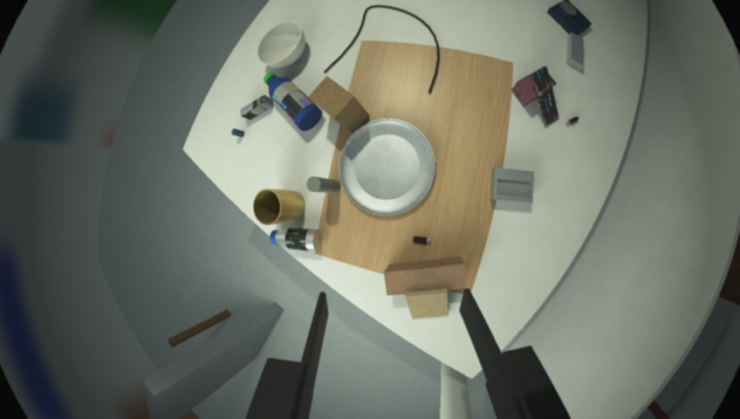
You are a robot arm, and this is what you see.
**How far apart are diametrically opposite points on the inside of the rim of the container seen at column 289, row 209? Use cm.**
6.1

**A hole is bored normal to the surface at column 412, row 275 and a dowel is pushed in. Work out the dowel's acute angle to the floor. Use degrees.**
90

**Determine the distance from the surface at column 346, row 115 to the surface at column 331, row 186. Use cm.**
12.3

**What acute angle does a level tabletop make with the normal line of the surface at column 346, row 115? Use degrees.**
0

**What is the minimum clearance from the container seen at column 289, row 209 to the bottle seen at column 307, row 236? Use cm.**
1.2

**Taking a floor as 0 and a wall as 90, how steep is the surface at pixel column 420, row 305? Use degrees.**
39

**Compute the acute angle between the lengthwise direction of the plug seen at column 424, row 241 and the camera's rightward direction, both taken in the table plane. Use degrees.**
6

